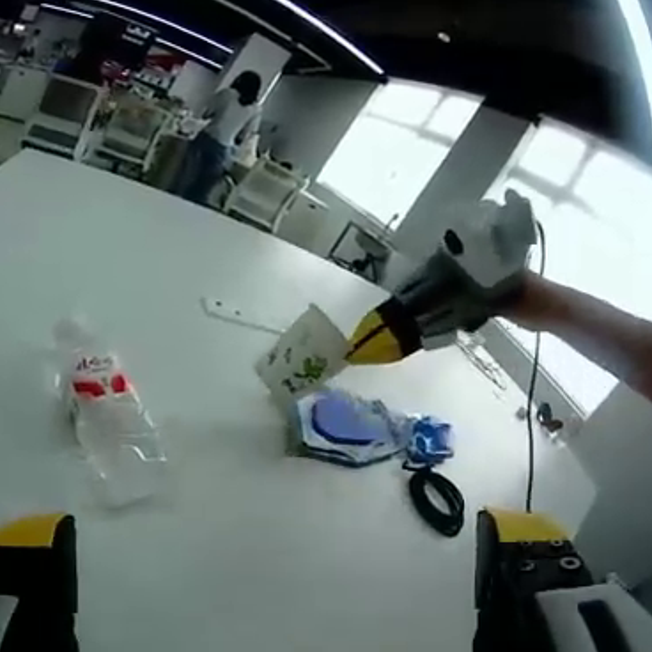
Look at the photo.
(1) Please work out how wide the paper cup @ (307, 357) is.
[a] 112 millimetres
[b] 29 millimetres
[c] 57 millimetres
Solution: [c] 57 millimetres
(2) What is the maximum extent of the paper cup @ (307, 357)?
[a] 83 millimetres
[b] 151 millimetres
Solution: [a] 83 millimetres
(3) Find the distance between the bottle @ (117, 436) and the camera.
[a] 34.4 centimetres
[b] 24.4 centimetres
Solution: [b] 24.4 centimetres
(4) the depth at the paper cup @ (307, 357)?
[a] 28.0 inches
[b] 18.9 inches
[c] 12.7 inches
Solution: [c] 12.7 inches
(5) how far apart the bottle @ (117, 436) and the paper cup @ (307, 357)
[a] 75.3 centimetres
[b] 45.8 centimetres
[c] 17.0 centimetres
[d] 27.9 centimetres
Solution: [c] 17.0 centimetres
